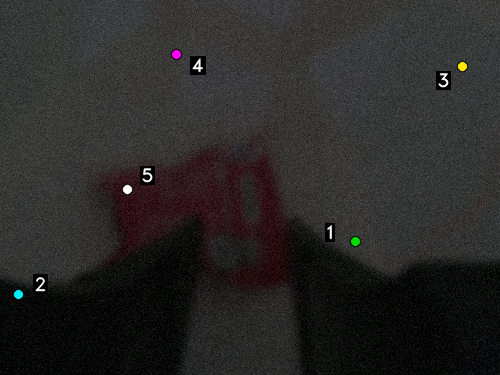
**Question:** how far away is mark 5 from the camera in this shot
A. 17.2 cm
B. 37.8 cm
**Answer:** A

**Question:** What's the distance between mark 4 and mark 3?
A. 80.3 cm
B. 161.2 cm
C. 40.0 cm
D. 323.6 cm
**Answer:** C

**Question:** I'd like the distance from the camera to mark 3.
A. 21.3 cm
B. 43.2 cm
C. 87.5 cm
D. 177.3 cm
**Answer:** B

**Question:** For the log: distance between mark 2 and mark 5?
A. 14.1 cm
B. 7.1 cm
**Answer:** A

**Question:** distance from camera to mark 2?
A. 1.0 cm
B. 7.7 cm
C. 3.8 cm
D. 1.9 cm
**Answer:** C

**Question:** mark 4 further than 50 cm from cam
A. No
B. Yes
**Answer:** A

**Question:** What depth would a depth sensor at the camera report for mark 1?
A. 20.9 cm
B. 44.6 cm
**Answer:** A

